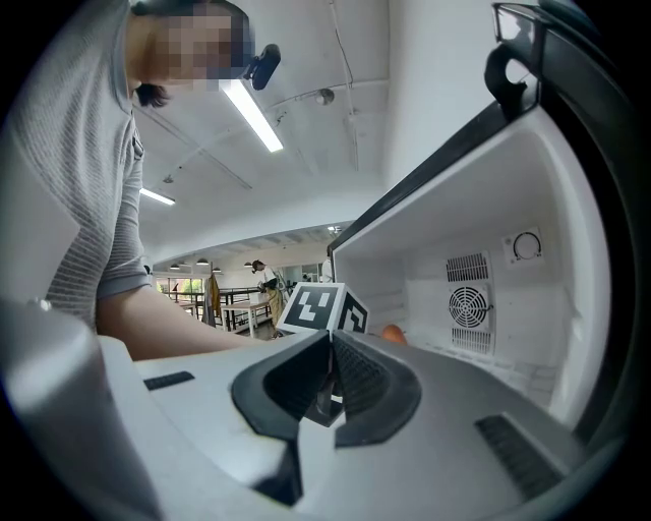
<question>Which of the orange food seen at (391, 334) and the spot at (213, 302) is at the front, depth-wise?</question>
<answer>The orange food seen at (391, 334)</answer>
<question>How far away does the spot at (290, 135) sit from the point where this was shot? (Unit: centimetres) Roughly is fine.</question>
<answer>192 cm</answer>
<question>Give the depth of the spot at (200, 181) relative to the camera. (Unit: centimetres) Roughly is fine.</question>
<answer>247 cm</answer>
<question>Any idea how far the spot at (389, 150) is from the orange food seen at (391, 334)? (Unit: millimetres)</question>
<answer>2572 mm</answer>
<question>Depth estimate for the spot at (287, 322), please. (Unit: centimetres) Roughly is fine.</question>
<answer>15 cm</answer>
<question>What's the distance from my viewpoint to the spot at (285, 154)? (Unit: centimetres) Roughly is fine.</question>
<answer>229 cm</answer>
